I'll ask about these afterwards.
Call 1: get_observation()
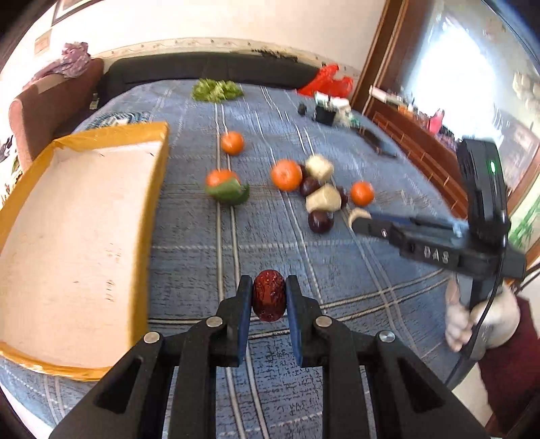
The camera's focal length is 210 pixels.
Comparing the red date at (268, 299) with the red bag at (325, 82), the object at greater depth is the red bag.
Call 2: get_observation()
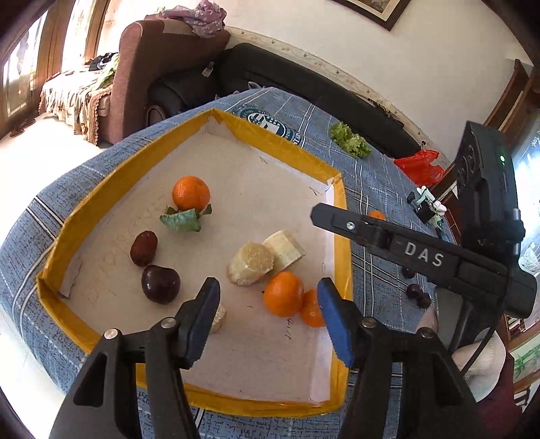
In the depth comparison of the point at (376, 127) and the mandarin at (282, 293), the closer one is the mandarin at (282, 293).
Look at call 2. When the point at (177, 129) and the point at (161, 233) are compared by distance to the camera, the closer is the point at (161, 233).
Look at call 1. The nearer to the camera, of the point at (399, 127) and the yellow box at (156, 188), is the yellow box at (156, 188).
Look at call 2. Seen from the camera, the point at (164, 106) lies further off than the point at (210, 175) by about 76.7 cm.
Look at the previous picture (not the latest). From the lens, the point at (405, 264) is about 22.0 cm away.
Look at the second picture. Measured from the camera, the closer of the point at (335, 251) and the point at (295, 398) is the point at (295, 398).
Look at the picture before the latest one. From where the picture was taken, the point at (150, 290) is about 14.4 cm away.
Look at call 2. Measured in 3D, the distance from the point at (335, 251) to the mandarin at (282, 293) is 10.4 cm.
